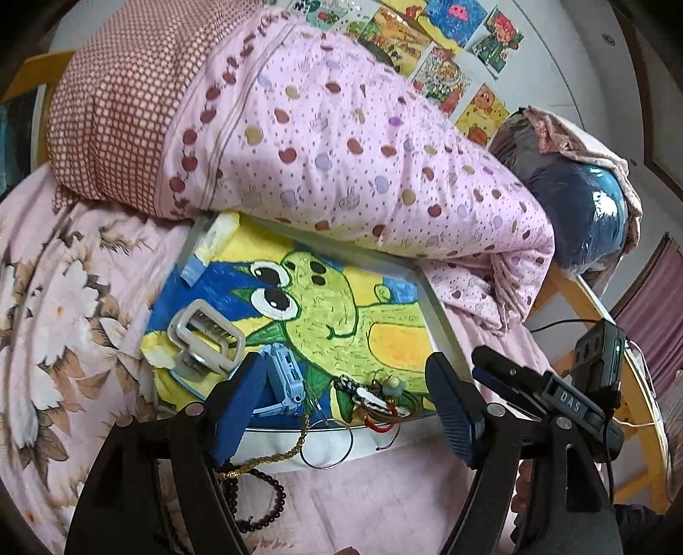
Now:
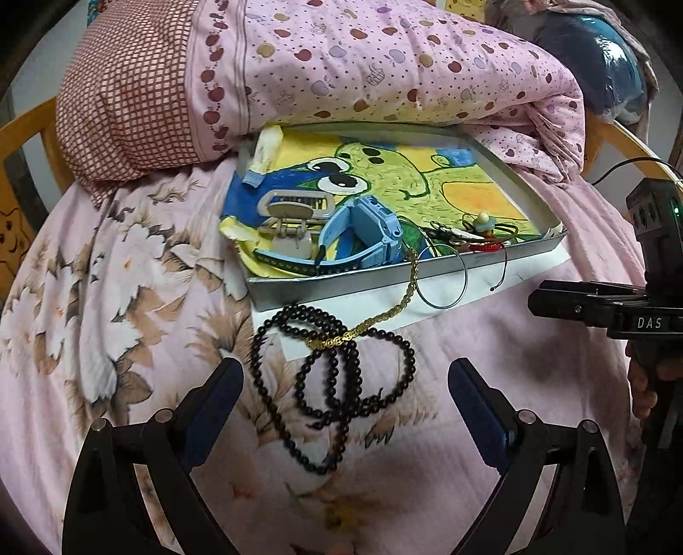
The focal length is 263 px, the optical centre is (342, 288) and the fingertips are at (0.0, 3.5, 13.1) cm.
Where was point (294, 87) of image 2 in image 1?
[264, 187]
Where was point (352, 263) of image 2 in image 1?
[251, 414]
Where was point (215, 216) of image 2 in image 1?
[146, 303]
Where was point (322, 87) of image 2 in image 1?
[292, 197]
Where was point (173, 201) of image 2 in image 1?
[117, 251]
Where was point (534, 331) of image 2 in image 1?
[406, 493]
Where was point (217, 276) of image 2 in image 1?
[134, 376]
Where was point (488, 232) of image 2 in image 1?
[392, 399]
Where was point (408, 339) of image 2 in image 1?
[283, 484]
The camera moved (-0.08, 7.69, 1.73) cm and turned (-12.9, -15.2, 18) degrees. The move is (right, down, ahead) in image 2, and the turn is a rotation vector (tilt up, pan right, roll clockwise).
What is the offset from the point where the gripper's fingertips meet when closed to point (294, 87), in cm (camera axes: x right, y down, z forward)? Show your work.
In image 1: (264, 187)
Lens distortion: too large to triangulate
Depth by eye ≈ 21.1 cm
Right of the camera ≈ -5.0 cm
Down from the camera ≈ -20.9 cm
Offset = (right, down, depth) − fingertips = (-5.0, -20.9, 21.1) − (0.0, 3.5, 13.1) = (-5.0, -24.4, 8.0) cm
If I closed now, would that point be between the fingertips? no
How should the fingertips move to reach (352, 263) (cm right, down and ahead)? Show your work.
In image 1: (251, 414)
Lens distortion: too large to triangulate
Depth by eye ≈ 17.2 cm
Right of the camera = (x − centre x) × depth ÷ focal length = (352 − 342) × 17.2 ÷ 263 = 0.7 cm
Down from the camera = (y − centre y) × depth ÷ focal length = (263 − 288) × 17.2 ÷ 263 = -1.6 cm
Offset = (right, down, depth) − fingertips = (0.7, -1.6, 17.2) − (0.0, 3.5, 13.1) = (0.7, -5.1, 4.1) cm
If I closed now, would that point be between the fingertips? no
